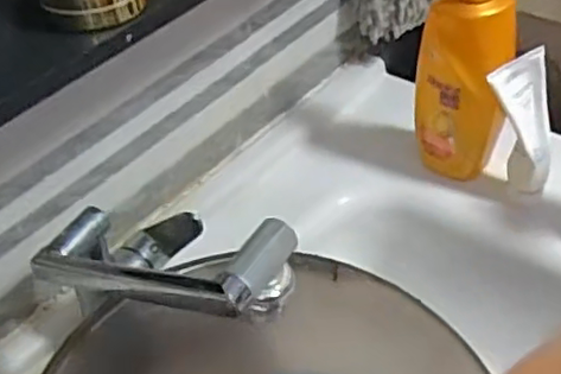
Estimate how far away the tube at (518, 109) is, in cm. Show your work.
Edges: (517, 57), (528, 194)
Actual size: about 14.0 cm
Size in the image = sqrt((528 - 517)^2 + (194 - 57)^2) = 137 px
Focal length: about 730 px
Depth = focal length * actual size / size in the image = 730 * 14.0 / 137 = 74.6 cm
